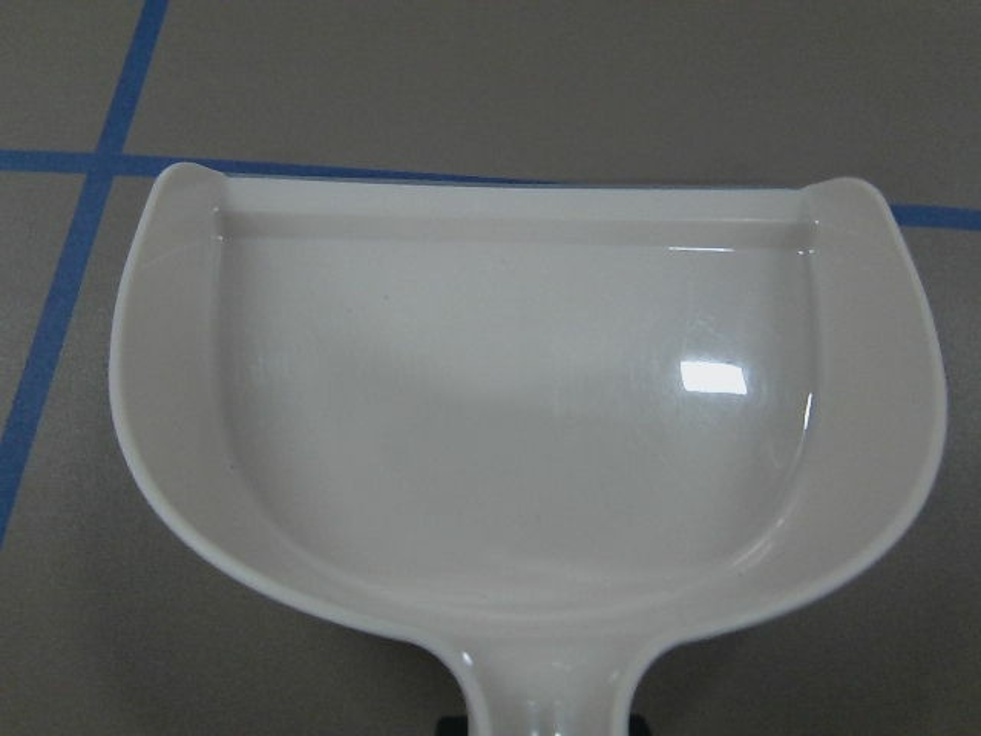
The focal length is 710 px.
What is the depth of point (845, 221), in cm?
24.8
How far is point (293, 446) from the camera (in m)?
0.22
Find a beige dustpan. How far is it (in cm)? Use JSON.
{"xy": [508, 416], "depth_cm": 22.8}
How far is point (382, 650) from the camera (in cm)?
20.5
